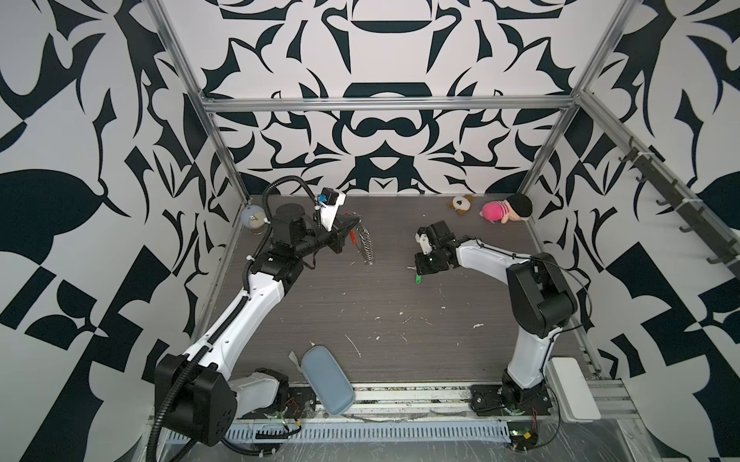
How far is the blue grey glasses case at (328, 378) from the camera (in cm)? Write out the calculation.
True span: about 18.5 cm
Opposite edges: (310, 347), (346, 410)
Span in pixels = sqrt((346 - 310)^2 + (410 - 347)^2) = 73 px
Focal length: about 290 px
Distance from the camera = focal length * true span / span in pixels = 290 * 18.5 / 73 = 73.5 cm
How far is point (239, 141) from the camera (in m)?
1.08
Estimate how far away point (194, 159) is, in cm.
94.7
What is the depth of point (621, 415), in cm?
73.8
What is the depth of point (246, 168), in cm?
117.9
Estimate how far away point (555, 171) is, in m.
1.08
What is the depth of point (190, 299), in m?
0.91
